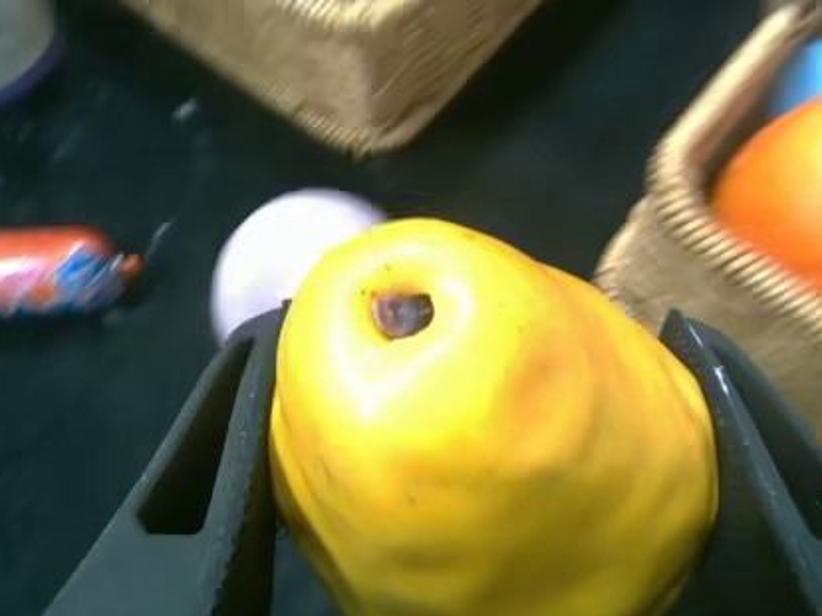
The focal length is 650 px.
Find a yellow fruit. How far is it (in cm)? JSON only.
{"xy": [495, 460], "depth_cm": 6.9}
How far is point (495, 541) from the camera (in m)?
0.073
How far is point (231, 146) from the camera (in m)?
0.260
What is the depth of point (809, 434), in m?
0.091
